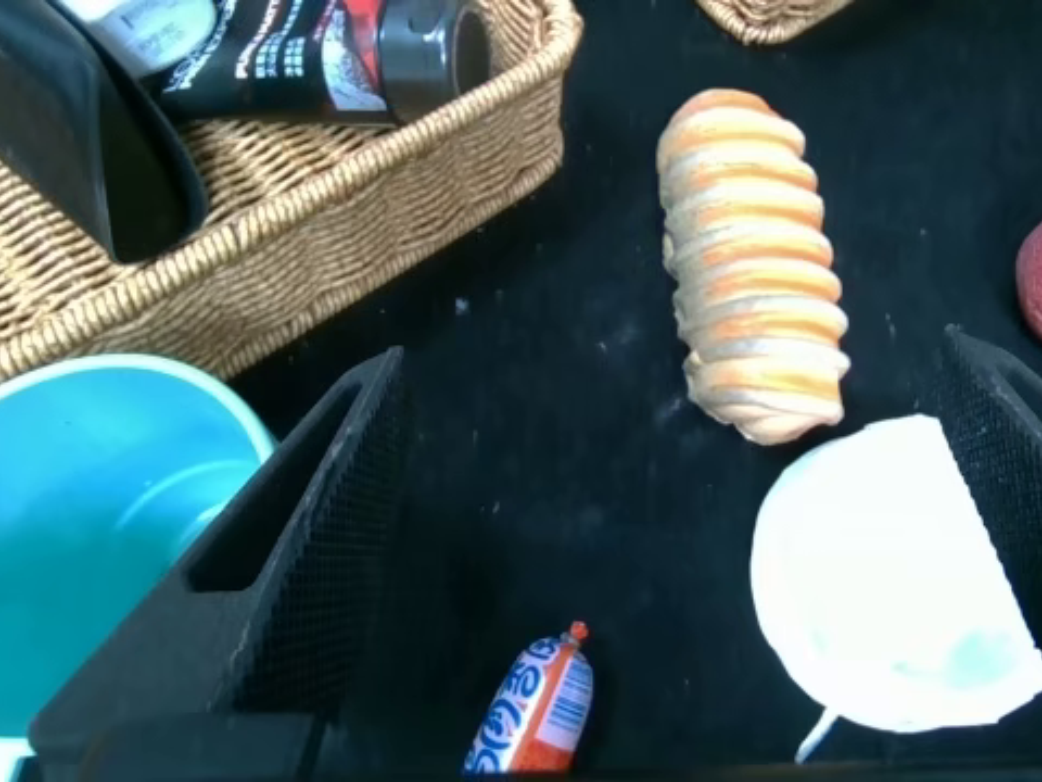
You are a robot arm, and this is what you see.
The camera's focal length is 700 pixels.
- Who's closer to the camera, the lid or the small orange sausage? Reply in plain English.
- The nearer to the camera, of the lid and the small orange sausage, is the small orange sausage.
- The roll: how wide? Reply in plain English.
- The width across the roll works out to 2.3 inches.
- Any idea how far the small orange sausage at pixel (537,707) is from the roll at pixel (754,259)? Reply in plain English.
- In the real scene, the small orange sausage and the roll are separated by 6.4 inches, point to point.
- What depth would a depth sensor at the camera report for the roll? Reply in plain English.
- The distance from the camera to the roll is 9.8 inches.
